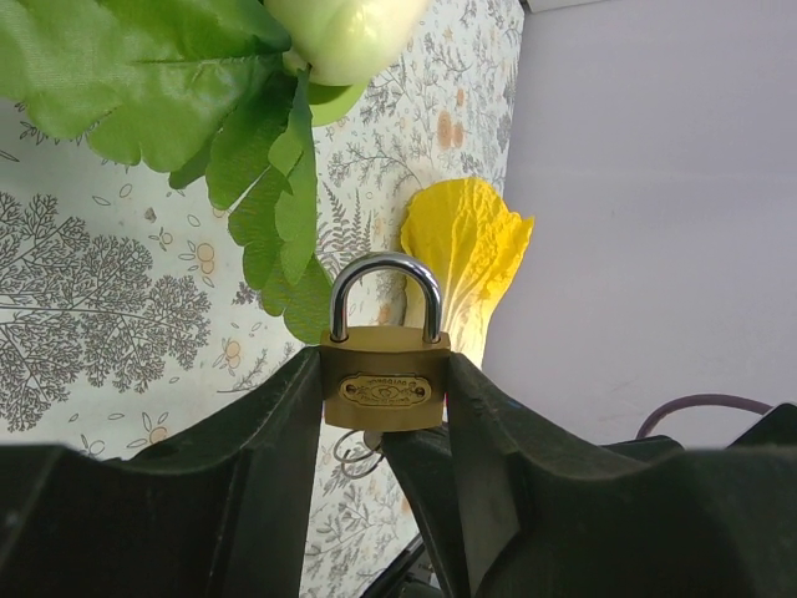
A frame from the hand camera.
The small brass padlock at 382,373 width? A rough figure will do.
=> 0.04 m
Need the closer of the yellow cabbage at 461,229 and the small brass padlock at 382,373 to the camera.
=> The small brass padlock
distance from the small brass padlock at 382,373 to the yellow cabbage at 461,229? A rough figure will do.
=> 0.29 m
